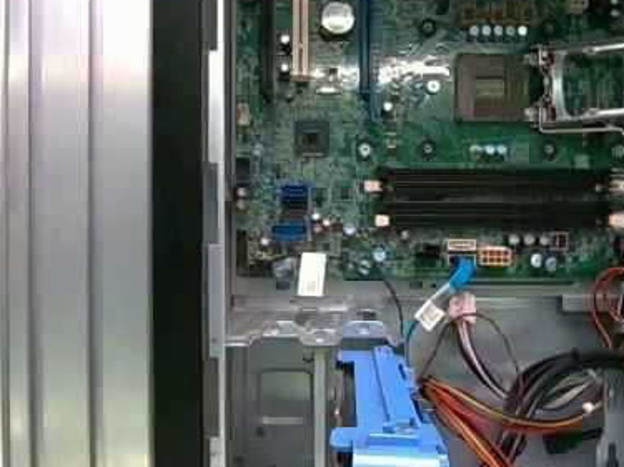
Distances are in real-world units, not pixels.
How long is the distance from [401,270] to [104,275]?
193 millimetres

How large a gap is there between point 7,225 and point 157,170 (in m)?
0.230

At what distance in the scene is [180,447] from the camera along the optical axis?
252 millimetres

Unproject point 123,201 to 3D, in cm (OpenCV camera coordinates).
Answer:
(-12.2, -2.0, 43.3)

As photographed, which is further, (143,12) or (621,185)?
(143,12)

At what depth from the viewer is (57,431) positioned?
0.433m

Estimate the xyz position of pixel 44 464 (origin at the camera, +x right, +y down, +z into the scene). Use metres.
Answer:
(-0.175, 0.152, 0.433)

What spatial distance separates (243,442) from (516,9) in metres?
0.321

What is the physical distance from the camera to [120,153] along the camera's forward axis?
43.4 centimetres

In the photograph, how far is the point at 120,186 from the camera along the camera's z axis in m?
0.434

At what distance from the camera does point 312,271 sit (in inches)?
13.69

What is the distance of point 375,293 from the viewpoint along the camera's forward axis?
0.410m

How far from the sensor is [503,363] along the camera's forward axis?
16.04 inches

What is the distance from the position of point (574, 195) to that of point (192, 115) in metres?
0.249

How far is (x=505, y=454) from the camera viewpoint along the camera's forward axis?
0.348 metres

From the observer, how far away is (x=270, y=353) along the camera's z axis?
16.57 inches

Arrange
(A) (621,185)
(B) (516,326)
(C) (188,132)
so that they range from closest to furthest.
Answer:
(C) (188,132) → (A) (621,185) → (B) (516,326)

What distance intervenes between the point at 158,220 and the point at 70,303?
21.1 centimetres

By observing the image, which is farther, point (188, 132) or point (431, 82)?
point (431, 82)

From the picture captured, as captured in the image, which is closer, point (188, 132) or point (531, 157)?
point (188, 132)

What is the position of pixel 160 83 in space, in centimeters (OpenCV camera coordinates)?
(-5.8, -5.7, 25.6)

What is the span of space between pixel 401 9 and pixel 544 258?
0.177 metres

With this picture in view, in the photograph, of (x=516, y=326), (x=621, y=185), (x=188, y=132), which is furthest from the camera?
(x=516, y=326)
